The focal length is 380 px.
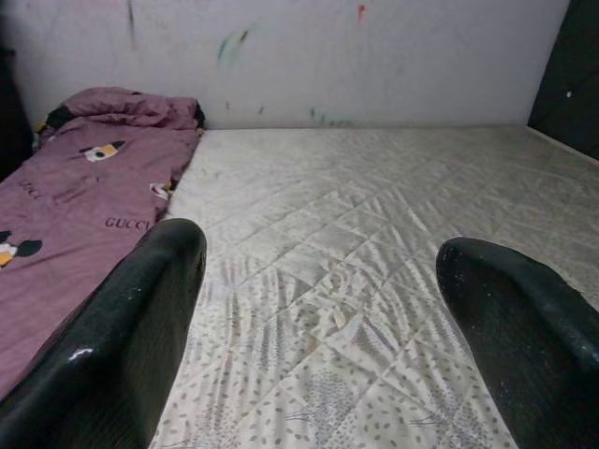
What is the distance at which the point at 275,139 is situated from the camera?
4.065 ft

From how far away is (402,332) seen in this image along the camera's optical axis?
1.856ft

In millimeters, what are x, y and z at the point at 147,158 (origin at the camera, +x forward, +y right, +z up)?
(1011, -411, 176)

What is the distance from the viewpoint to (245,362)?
0.520 meters

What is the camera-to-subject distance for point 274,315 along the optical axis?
0.594 m

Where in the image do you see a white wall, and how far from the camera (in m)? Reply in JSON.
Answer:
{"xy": [373, 56], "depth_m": 1.268}

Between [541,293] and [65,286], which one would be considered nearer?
[541,293]

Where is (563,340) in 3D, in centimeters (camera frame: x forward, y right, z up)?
(6.0, 4.1, -1.8)

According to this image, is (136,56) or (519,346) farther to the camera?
(136,56)

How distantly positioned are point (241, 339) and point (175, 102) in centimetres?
89.9

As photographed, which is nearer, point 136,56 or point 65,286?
point 65,286

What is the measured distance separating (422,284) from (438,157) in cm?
61.8

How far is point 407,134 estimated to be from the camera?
4.319 feet

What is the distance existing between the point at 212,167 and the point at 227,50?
436 mm

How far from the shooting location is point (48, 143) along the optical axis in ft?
3.578

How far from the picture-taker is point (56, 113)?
1176 millimetres

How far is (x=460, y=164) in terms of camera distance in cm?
111.5

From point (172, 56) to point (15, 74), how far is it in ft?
1.575
